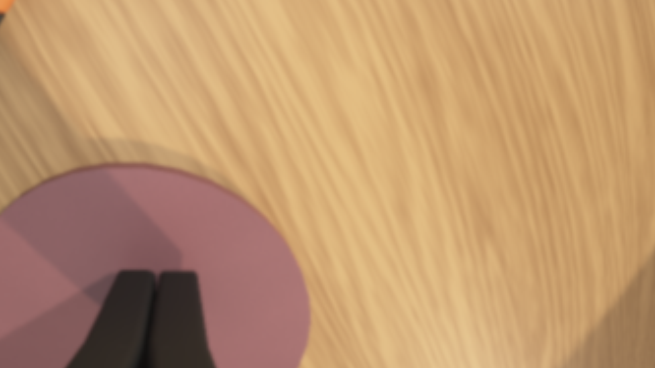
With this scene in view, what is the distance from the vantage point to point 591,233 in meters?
0.140

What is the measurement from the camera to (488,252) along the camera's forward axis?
0.130 m

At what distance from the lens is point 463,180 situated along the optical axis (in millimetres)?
119

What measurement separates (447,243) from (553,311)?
2.26 inches

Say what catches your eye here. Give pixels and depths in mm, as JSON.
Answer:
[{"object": "coaster", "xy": [136, 227], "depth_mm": 96}]

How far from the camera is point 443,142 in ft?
0.373

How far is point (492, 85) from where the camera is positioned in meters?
0.113

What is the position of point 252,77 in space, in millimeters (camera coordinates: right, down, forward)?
(-15, -22, 96)

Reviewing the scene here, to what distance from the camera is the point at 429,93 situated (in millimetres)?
109

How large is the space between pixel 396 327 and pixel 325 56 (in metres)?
0.075

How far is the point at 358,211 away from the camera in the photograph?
0.373 feet

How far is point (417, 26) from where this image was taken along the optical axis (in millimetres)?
103

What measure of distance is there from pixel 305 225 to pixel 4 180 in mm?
69

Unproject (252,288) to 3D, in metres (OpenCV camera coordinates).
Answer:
(-0.017, 0.024, 0.109)
